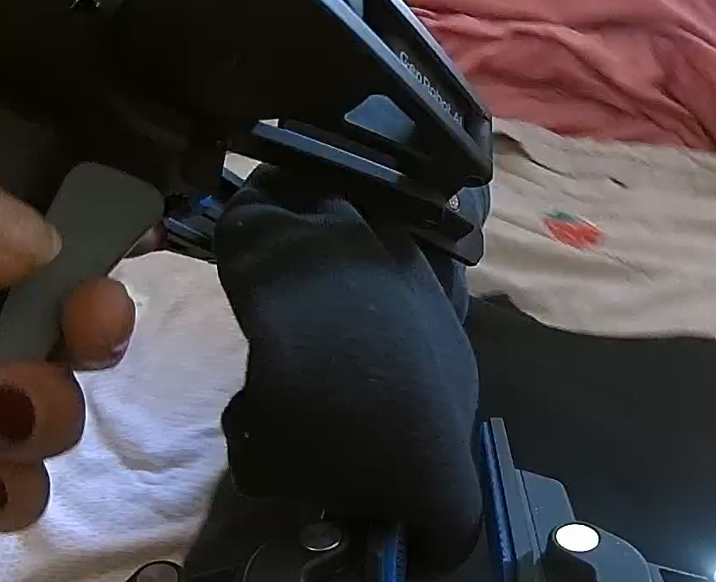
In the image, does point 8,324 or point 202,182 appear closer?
point 8,324

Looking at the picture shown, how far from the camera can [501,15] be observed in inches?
22.17

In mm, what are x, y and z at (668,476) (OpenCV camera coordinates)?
(147, 90, 212)

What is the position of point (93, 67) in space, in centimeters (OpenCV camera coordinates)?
(-3.8, -3.1, 6.3)

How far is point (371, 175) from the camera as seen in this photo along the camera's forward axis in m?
0.111

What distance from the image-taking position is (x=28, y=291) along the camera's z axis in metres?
0.072

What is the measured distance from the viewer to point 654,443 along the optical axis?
230 mm

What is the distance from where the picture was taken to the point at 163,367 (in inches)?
12.56

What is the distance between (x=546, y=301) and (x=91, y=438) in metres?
0.304

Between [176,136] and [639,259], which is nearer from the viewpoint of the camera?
[176,136]

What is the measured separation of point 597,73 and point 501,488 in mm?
580

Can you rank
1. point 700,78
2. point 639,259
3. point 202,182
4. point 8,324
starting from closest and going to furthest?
point 8,324
point 202,182
point 639,259
point 700,78

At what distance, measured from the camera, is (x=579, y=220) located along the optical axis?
424 millimetres

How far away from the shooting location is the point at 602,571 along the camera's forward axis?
0.204 ft

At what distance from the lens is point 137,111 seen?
0.240 ft

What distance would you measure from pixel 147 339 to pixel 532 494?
31.2 cm

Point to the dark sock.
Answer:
(358, 358)

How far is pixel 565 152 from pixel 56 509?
0.544 meters
